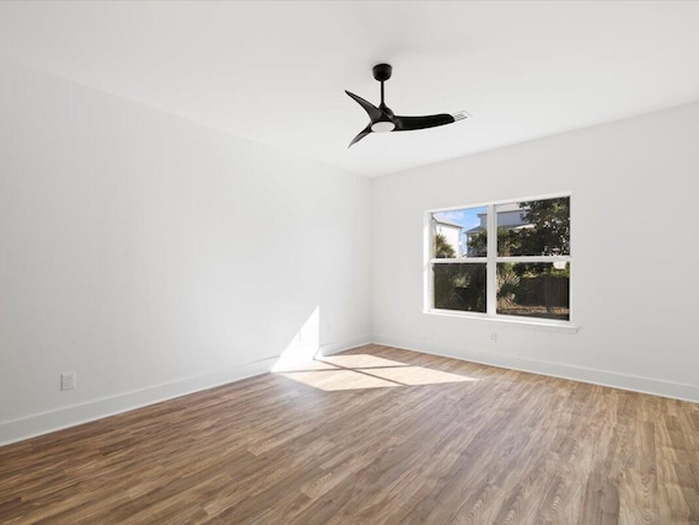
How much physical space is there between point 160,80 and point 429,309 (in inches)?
167

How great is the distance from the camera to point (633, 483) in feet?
6.95

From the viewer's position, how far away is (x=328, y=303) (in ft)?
16.9

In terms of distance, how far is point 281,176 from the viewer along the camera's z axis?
4.52m

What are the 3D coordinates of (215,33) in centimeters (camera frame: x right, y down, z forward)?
(-86, -146, 228)

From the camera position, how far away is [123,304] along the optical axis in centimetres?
310

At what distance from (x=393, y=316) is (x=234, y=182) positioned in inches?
122

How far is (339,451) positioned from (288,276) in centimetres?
251

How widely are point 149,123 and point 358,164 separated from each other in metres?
2.72

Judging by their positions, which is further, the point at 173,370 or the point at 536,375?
the point at 536,375

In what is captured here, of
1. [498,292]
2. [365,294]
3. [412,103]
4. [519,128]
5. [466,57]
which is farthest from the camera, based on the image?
[365,294]

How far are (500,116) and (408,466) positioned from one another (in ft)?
10.6

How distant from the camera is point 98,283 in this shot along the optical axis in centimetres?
296

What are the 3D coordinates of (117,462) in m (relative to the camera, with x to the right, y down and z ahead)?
(-1.50, 1.29, 2.29)

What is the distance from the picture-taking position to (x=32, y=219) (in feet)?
8.67

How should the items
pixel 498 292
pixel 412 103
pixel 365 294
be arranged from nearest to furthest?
1. pixel 412 103
2. pixel 498 292
3. pixel 365 294

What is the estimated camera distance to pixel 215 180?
3810 mm

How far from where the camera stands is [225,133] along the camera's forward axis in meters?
3.88

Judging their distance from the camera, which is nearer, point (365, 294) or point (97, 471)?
point (97, 471)

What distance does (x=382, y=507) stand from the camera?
1.89 meters

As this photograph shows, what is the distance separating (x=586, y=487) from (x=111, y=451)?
118 inches

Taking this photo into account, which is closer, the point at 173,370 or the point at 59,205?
the point at 59,205

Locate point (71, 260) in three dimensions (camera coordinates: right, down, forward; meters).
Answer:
(-2.21, -0.02, 2.82)
